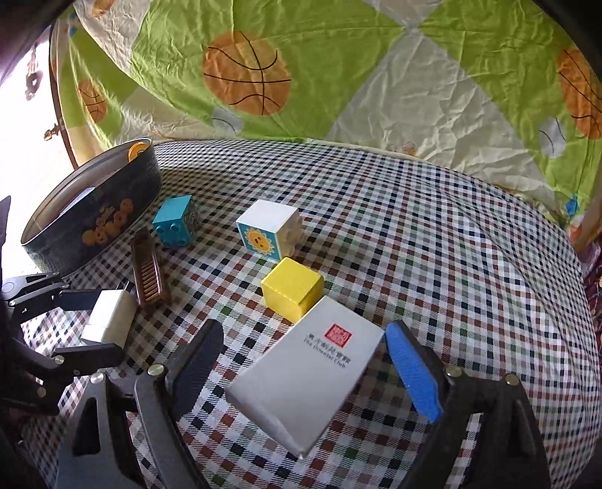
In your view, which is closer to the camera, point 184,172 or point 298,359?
point 298,359

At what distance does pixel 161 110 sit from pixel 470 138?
0.581 meters

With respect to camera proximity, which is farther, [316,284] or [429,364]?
[316,284]

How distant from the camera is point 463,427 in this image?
40 millimetres

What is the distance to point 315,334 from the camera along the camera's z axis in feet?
0.367

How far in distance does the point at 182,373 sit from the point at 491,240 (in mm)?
283

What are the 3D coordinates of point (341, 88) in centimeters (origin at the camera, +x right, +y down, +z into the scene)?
(5.2, -23.8, 25.5)

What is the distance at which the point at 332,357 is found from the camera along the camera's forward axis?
4.05 inches

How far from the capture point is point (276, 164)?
295 millimetres

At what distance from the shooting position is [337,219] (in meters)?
0.213

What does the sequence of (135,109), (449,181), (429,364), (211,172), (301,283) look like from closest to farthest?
(429,364) < (301,283) < (449,181) < (211,172) < (135,109)

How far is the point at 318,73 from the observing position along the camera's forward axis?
245 mm

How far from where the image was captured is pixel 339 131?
317 mm

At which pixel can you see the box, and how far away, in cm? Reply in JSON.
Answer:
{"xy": [305, 380], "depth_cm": 9.5}

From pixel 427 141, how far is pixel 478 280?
0.223 m

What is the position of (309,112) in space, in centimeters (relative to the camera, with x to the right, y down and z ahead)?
(0.9, -22.3, 30.1)

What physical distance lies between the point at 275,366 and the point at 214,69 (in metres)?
0.415

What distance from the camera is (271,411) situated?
82 mm
